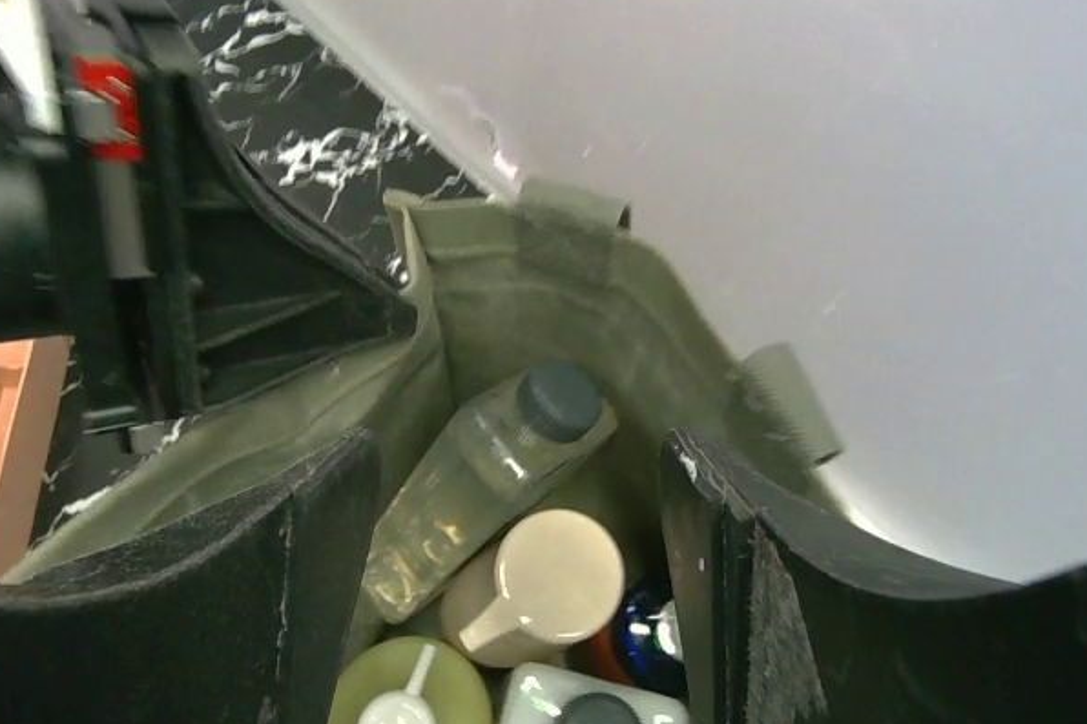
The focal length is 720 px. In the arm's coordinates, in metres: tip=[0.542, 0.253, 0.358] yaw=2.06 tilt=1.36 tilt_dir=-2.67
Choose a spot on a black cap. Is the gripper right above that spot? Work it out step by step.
Black cap: at (597, 723)
Spot straight below the gripper: (497, 568)
Gap right in the image ~ 0.040 m
Gap up in the image ~ -0.051 m
Image right, in the arm's axes = (cos(yaw), sin(yaw)) = (cos(2.06), sin(2.06)) = (-0.470, 0.883)
Image up, in the arm's axes = (-sin(yaw), cos(yaw)) = (-0.883, -0.470)
Move = gap right * image right + gap up * image up = 0.040 * (-0.470, 0.883) + (-0.051) * (-0.883, -0.470) = (0.026, 0.059) m
Target = tip + move = (0.542, 0.253) + (0.026, 0.059) = (0.568, 0.312) m
Length of the move = sqrt(0.026**2 + 0.059**2) = 0.064 m
Lined up (within 0.02 m)? 0.064 >= 0.02, so no
